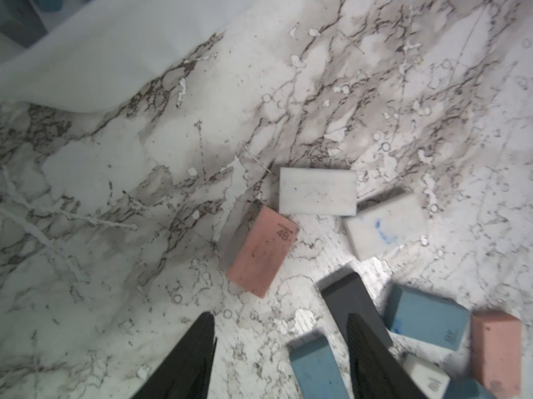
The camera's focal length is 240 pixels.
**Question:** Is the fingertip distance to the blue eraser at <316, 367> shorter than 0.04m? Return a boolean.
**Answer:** False

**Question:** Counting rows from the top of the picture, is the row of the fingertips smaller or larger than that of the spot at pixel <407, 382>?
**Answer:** Smaller.

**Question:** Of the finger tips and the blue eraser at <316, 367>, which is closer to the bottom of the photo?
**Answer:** The blue eraser at <316, 367>.

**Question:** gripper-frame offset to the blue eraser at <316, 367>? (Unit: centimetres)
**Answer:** Right: 2.2cm; down: 5.8cm; forward: 1.6cm.

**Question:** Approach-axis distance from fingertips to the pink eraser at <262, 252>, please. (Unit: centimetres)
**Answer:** 4.0cm.

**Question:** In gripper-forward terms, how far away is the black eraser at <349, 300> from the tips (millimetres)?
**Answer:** 32mm.

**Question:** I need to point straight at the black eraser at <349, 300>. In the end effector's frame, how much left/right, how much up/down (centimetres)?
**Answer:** Right: 4.1cm; down: 2.6cm.

